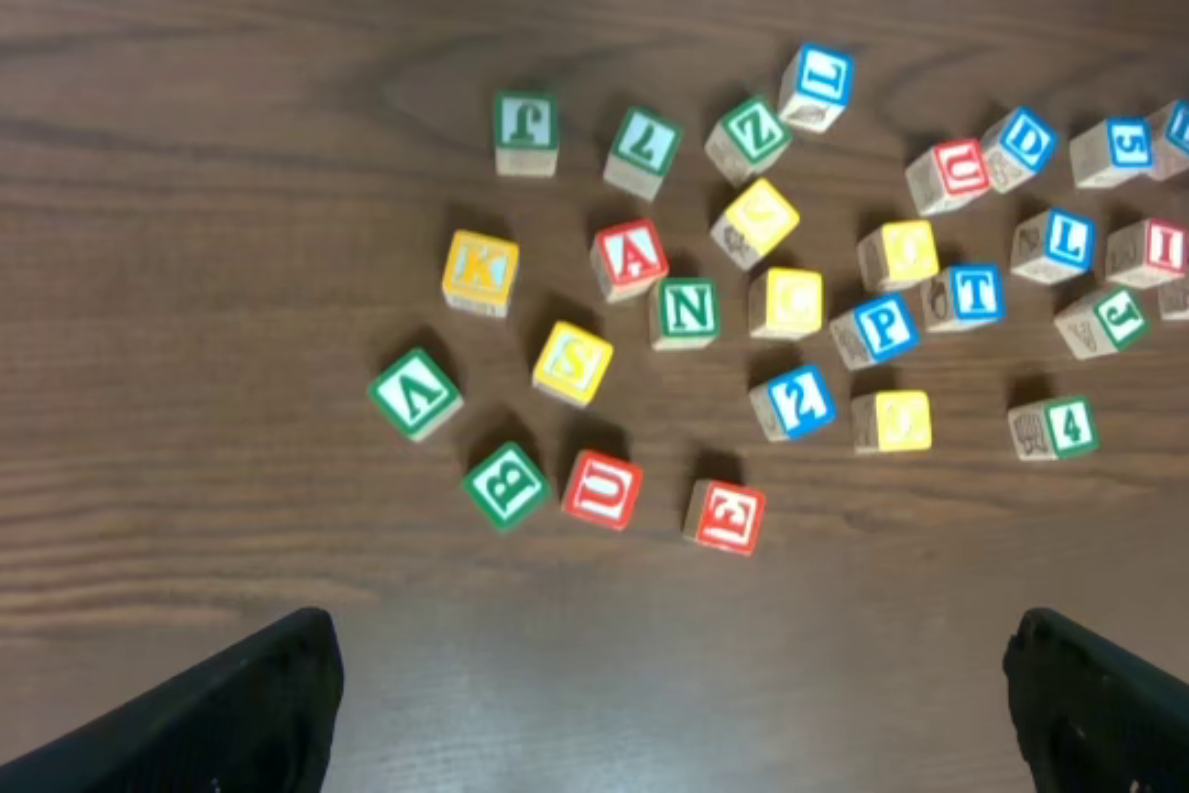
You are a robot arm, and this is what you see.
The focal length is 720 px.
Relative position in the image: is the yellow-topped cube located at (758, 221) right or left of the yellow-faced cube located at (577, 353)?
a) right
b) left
a)
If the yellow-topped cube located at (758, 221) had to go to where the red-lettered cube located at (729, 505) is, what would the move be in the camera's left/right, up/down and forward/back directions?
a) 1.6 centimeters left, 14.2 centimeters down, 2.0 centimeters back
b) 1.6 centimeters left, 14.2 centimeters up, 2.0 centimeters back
a)
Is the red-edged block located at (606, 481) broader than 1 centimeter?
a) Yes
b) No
a)
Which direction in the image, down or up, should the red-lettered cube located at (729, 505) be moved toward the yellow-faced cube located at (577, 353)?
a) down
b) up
b)
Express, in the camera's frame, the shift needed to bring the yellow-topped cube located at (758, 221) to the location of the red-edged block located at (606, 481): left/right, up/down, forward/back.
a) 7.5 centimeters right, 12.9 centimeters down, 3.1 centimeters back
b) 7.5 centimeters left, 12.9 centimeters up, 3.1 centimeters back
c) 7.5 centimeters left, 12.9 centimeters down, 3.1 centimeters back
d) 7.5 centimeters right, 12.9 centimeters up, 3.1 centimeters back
c)
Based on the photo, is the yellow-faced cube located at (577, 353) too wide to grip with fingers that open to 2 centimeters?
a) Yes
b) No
a)
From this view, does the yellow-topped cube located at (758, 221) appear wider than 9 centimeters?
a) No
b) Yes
a)
